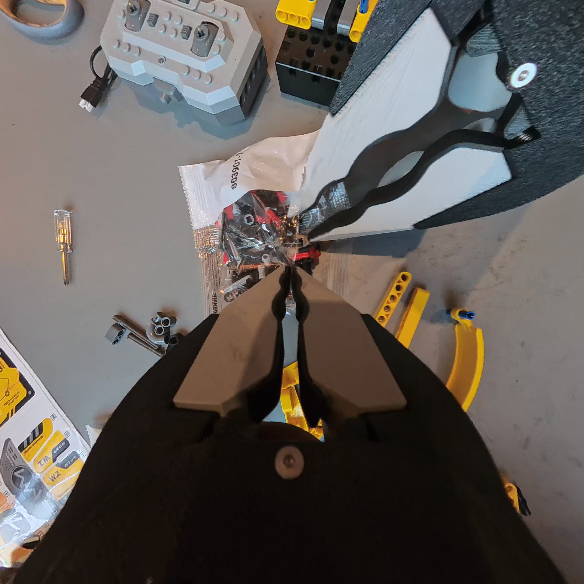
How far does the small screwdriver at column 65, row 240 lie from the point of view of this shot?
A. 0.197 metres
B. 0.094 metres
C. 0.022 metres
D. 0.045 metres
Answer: A
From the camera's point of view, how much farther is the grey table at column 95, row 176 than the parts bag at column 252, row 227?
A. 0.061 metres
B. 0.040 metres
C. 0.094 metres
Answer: B
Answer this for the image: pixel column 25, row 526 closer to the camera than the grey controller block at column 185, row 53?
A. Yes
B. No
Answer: B
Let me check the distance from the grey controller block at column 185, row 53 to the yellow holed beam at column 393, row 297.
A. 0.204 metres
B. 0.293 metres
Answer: A
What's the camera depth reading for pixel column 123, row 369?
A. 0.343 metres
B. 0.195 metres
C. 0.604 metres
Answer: B
